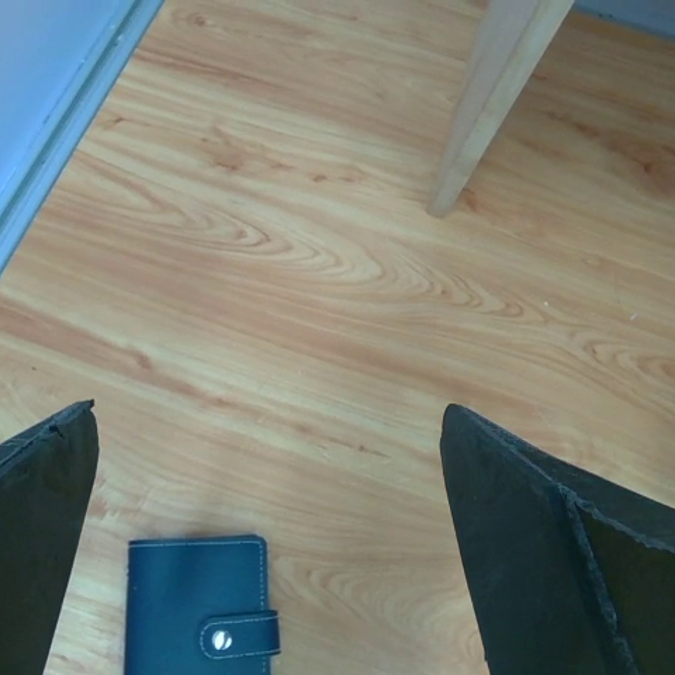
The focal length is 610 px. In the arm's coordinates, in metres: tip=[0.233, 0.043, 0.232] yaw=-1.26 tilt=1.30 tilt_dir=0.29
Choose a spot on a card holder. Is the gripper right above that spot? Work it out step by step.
Card holder: at (203, 622)
Where the gripper would land: (245, 527)
Error right in the picture ≈ -0.021 m
Error up in the picture ≈ -0.051 m
Picture right, in the arm's axes = (cos(yaw), sin(yaw)) = (cos(-1.26), sin(-1.26)) = (0.306, -0.952)
Picture up, in the arm's axes = (-sin(yaw), cos(yaw)) = (0.952, 0.306)
Move = error right · picture right + error up · picture up = -0.021 · (0.306, -0.952) + (-0.051) · (0.952, 0.306) = (-0.055, 0.004) m
Goal = tip + move = (0.233, 0.043) + (-0.055, 0.004) = (0.178, 0.047) m
Length of the move = √((-0.055)² + 0.004²) = 0.055 m
Lined up (within 0.02 m)? 0.055 ≥ 0.02, so no
